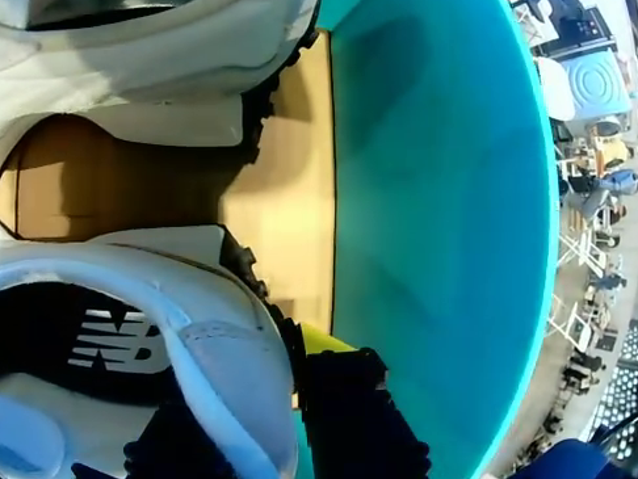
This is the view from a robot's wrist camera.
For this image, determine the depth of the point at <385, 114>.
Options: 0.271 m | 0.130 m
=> 0.130 m
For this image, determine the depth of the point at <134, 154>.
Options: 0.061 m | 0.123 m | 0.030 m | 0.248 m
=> 0.123 m
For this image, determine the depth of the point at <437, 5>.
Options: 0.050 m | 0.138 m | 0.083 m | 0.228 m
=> 0.083 m
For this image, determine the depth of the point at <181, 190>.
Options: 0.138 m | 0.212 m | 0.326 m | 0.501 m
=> 0.138 m
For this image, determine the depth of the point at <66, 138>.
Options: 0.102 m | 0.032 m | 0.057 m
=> 0.102 m
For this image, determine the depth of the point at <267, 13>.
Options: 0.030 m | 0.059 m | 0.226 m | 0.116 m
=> 0.059 m
